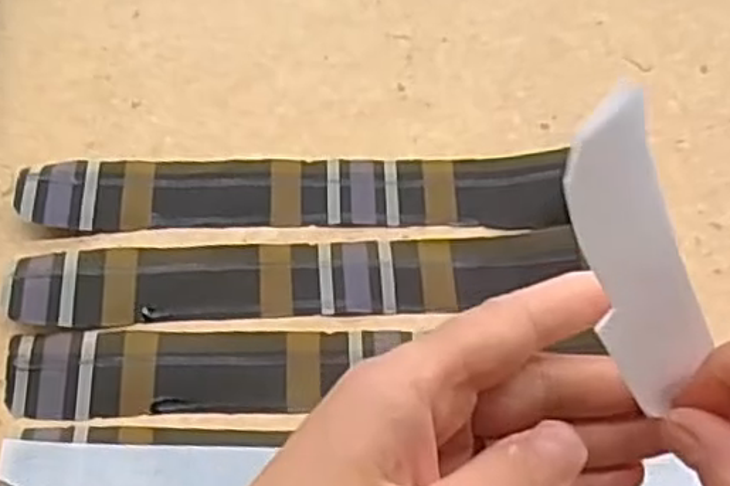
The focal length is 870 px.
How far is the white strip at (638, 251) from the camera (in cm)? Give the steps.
Opposite edges: (588, 116), (670, 408)
Real size ≈ 6.5 cm
Size in pixels = √((670 − 588)² + (408 − 116)²) = 303 px
Distance from the camera = focal length × real size ÷ size in pixels = 870 × 6.5 ÷ 303 = 18.7 cm
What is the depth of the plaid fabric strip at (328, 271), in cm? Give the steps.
Opposite edges: (10, 293), (584, 267)
Real size ≈ 24.3 cm
Size in pixels = √((584 − 10)² + (293 − 267)²) = 575 px
Distance from the camera = focal length × real size ÷ size in pixels = 870 × 24.3 ÷ 575 = 36.8 cm
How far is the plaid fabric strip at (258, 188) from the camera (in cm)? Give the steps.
Opposite edges: (13, 202), (563, 188)
Real size ≈ 24.6 cm
Size in pixels = √((563 − 13)² + (202 − 188)²) = 550 px
Distance from the camera = focal length × real size ÷ size in pixels = 870 × 24.6 ÷ 550 = 38.9 cm
